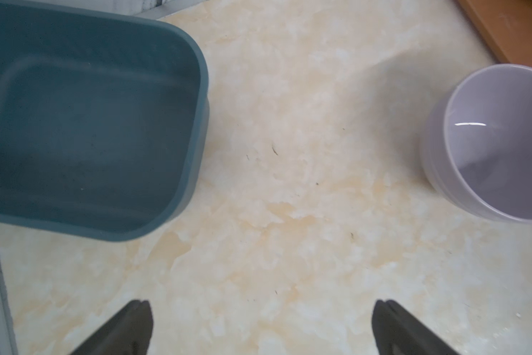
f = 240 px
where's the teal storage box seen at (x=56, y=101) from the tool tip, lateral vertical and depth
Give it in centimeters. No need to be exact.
21 centimetres left / 3 centimetres up / 19 centimetres forward
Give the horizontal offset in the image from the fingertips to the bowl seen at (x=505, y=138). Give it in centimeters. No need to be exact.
22 centimetres right
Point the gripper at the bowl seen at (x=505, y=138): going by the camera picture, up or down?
up
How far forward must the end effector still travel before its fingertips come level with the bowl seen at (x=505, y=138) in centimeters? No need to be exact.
14 centimetres
